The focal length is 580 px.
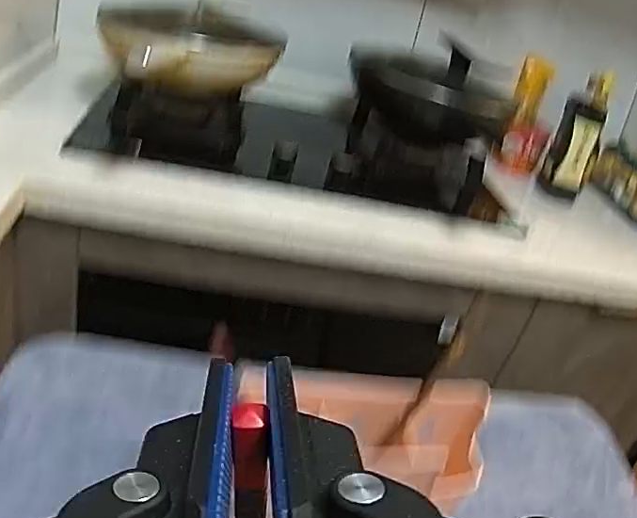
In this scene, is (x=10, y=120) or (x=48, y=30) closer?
(x=10, y=120)

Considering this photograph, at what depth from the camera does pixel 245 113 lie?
109.5 centimetres

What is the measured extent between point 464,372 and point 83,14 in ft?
3.467

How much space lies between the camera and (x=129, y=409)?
510 mm

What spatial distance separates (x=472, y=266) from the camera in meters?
0.830

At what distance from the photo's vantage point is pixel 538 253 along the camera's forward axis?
899 millimetres

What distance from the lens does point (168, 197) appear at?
29.10 inches

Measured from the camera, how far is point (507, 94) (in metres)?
0.983

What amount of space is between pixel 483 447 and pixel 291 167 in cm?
51.5

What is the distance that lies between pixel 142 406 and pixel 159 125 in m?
0.533

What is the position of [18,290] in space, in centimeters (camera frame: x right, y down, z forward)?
(-44.1, 5.2, 77.4)

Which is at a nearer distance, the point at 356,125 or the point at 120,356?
the point at 120,356

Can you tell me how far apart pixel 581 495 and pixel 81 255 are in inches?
27.56

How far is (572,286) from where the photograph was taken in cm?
87.9

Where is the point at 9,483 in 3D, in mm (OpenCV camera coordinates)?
(-246, 189, 400)

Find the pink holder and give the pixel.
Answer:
(446, 442)

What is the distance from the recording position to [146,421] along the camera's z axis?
50.5 cm

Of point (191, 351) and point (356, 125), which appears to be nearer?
point (191, 351)
